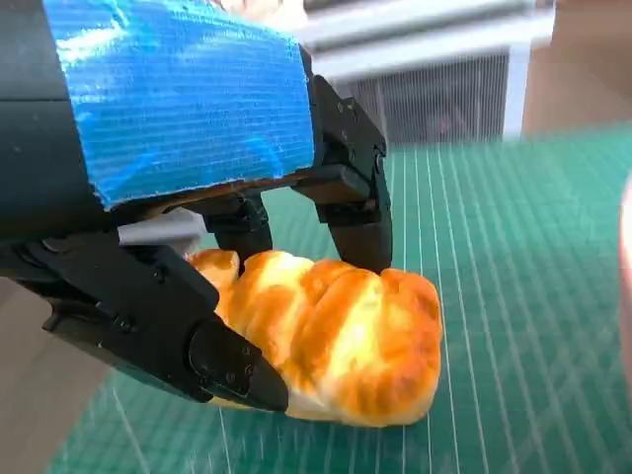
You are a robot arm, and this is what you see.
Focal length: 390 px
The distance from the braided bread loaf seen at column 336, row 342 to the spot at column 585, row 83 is 257 centimetres.
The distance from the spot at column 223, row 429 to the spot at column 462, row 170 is 25 centimetres.
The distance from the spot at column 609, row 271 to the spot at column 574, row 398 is 8 centimetres.
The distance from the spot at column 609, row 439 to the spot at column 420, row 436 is 7 centimetres.
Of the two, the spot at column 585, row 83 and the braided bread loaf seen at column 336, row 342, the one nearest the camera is the braided bread loaf seen at column 336, row 342.
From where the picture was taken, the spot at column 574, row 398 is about 15 centimetres away.
